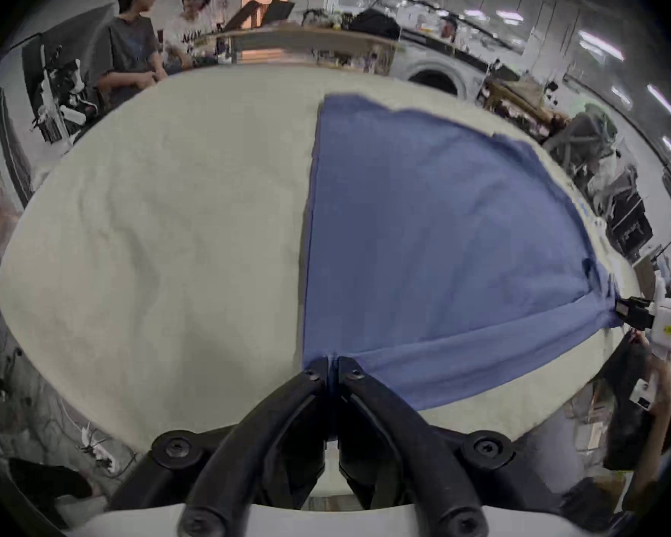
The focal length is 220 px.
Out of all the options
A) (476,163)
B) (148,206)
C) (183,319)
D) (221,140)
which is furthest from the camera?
(476,163)

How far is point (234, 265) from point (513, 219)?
34.3 centimetres

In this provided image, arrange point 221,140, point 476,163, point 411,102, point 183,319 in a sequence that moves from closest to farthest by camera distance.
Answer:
point 183,319 < point 221,140 < point 476,163 < point 411,102

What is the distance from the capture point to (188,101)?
304 millimetres

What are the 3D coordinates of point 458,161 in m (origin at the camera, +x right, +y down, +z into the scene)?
(0.190, -0.162, 0.272)

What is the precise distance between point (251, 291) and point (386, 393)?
0.109 m

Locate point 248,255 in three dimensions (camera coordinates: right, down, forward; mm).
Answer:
(-66, -10, 156)

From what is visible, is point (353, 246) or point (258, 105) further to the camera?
point (258, 105)

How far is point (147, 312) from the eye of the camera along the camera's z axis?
0.406 feet

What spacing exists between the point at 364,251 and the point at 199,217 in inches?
5.89

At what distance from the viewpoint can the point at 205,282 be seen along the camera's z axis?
0.458 ft

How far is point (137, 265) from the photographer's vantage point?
0.444 ft

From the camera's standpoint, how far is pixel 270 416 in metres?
0.067

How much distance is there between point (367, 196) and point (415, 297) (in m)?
0.112

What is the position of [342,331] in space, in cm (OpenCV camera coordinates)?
(0.5, 4.4, 14.8)

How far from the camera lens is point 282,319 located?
141mm

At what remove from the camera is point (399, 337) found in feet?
0.495

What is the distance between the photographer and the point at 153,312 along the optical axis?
0.125 meters

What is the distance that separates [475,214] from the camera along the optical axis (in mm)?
225

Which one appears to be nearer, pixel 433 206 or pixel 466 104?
pixel 433 206

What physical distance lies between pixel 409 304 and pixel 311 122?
281 mm

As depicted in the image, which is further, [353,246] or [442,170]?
[442,170]

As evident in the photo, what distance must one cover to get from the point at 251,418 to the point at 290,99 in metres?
0.456
